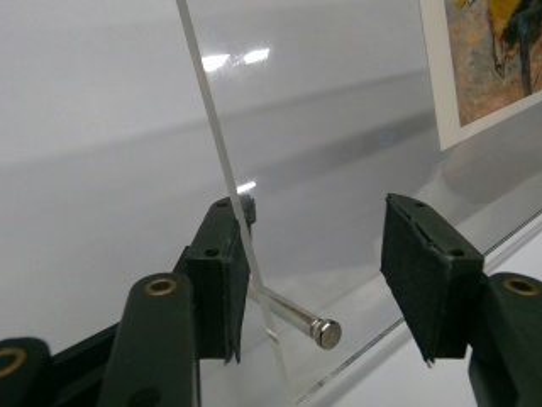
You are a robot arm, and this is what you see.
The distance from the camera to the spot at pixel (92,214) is 0.157 metres.
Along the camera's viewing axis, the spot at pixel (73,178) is 0.166 metres out.
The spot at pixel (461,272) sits 0.069 metres from the camera.
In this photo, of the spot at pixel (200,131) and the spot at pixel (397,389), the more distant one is the spot at pixel (200,131).
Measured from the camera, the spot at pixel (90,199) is 0.161 metres away.
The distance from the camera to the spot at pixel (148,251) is 0.151 metres.
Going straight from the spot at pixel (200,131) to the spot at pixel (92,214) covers 0.073 metres.
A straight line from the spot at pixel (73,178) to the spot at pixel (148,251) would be 0.051 metres long.
